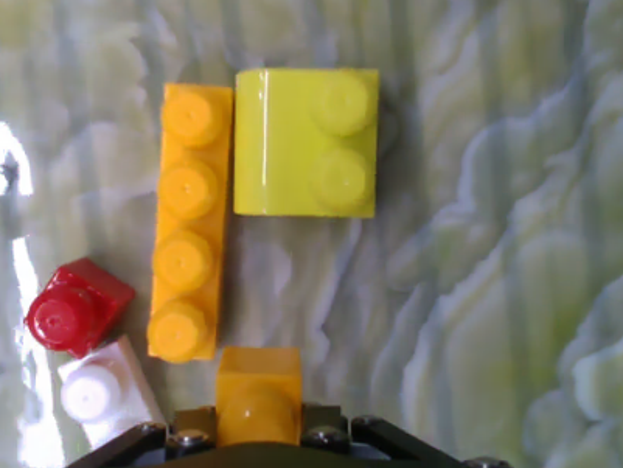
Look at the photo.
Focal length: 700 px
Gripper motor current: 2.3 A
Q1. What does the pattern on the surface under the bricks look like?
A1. It has a wavy, marble-like pattern in greenish, grey and white tones.

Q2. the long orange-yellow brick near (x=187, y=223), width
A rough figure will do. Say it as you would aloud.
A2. Thirty-one millimetres

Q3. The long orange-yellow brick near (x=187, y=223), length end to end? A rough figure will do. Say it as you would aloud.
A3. One hundred nineteen millimetres

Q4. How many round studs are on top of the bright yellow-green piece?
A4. Two studs.

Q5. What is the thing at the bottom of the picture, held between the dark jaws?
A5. It's a small orange toy building brick.

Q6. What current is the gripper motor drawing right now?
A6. 2.3 A

